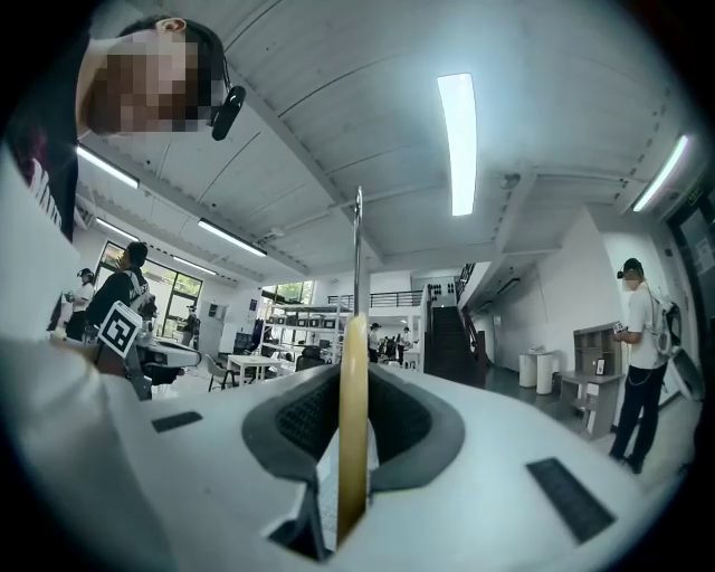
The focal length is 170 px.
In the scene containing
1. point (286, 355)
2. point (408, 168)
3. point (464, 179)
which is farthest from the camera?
point (286, 355)

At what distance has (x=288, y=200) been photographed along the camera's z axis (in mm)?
1934

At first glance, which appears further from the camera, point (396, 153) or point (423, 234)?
point (423, 234)

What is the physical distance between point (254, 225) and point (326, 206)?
1361 mm

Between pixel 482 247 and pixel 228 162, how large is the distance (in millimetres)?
3704

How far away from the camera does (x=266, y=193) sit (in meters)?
1.809

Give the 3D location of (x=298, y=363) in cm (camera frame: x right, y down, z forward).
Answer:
(-91.4, 127.7, 241.9)

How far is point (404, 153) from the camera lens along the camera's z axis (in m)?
1.274

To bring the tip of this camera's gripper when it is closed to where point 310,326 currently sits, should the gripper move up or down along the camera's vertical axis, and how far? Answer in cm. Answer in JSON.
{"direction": "down", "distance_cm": 76.2}

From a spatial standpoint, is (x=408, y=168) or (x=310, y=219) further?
(x=310, y=219)

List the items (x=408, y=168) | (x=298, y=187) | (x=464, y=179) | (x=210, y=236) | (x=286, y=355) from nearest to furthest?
(x=464, y=179) < (x=408, y=168) < (x=298, y=187) < (x=210, y=236) < (x=286, y=355)

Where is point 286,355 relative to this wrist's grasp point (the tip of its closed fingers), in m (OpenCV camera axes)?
(-1.979, 2.017, 4.216)

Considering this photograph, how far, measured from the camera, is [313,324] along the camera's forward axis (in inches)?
116.35

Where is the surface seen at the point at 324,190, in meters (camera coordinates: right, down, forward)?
(-0.326, -0.924, 1.549)

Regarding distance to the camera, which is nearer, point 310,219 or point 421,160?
point 421,160

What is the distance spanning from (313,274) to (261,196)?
7.141 feet

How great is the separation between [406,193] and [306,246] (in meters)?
1.994

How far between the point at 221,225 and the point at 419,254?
11.075 feet

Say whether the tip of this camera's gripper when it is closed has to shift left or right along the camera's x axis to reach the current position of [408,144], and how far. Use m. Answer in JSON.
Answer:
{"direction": "right", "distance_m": 0.451}

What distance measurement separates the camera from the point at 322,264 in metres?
3.723

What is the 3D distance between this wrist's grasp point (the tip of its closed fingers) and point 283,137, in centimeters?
164.2

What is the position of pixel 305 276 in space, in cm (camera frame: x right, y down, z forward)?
(-122.7, -14.3, 390.6)

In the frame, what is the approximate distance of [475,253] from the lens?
2.439m

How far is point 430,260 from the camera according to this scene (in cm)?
276.7

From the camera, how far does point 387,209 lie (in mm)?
2016

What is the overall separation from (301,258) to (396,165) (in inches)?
107.18

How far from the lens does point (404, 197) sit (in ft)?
5.870
